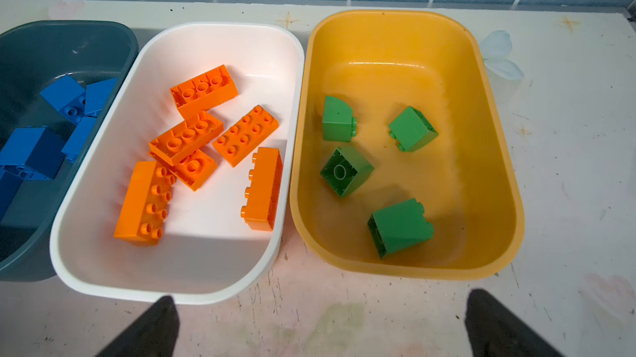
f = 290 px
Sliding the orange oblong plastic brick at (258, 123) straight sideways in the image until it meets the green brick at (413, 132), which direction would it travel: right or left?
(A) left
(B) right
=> B
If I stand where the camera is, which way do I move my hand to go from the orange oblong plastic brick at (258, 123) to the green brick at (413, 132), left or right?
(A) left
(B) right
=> B
